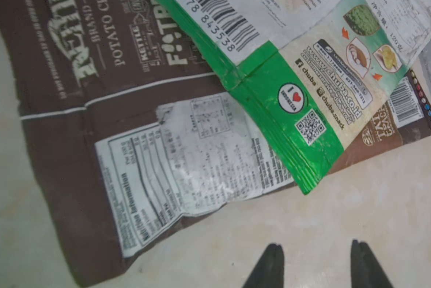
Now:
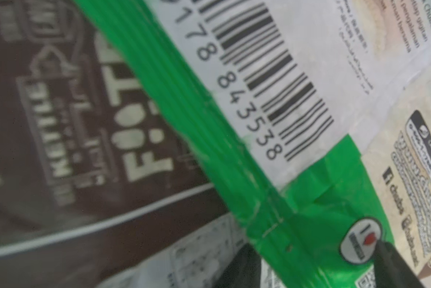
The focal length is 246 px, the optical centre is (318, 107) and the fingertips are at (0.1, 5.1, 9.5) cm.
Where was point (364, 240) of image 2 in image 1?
[292, 97]
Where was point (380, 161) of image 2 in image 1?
[292, 55]
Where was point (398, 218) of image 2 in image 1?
[313, 88]
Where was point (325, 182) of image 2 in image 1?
[259, 61]
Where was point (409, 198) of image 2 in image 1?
[319, 78]
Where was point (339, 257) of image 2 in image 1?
[279, 106]
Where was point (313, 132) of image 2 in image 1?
[248, 38]
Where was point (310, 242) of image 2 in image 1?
[259, 96]
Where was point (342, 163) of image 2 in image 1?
[267, 53]
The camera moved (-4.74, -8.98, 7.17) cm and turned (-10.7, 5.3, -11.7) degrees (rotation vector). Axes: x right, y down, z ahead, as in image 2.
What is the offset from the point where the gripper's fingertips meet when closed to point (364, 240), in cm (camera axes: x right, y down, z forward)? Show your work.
Same point in image 1: (292, 97)
Lens distortion: small
With the camera's turn undone = (292, 97) rotated by (10.7, -5.3, 11.7) degrees = (275, 42)
Disparity in y = 42 − 240 = -198 px
Pixels from centre = 42 − 107 = -65 px
Depth = (focal length × move down − pixels from centre × move ahead) ÷ disparity = (246 × (-8.98) − (-65) × 7.17) ÷ (-198) = (-2209.08 − (-466.05)) ÷ (-198) = -1743.03 ÷ (-198) = 8.8 cm
Right of the camera ≈ 1.6 cm
Down from the camera ≈ 4.4 cm
Offset = (right, down, depth) − fingertips = (1.6, 4.4, 8.8) − (0.1, 5.1, 9.5) = (1.5, -0.7, -0.7) cm
Between the fingers? yes
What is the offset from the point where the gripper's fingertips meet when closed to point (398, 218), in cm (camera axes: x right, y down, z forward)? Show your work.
Same point in image 1: (313, 88)
Lens distortion: small
With the camera's turn undone = (313, 88) rotated by (10.7, -5.3, 11.7) degrees = (299, 38)
Disparity in y = 38 − 218 = -180 px
Pixels from centre = 38 − 107 = -69 px
Depth = (focal length × move down − pixels from centre × move ahead) ÷ disparity = (246 × (-8.98) − (-69) × 7.17) ÷ (-180) = (-2209.08 − (-494.73)) ÷ (-180) = -1714.35 ÷ (-180) = 9.5 cm
Right of the camera ≈ 3.1 cm
Down from the camera ≈ 4.0 cm
Offset = (right, down, depth) − fingertips = (3.1, 4.0, 9.5) − (0.1, 5.1, 9.5) = (3.0, -1.1, 0.0) cm
Between the fingers? maybe
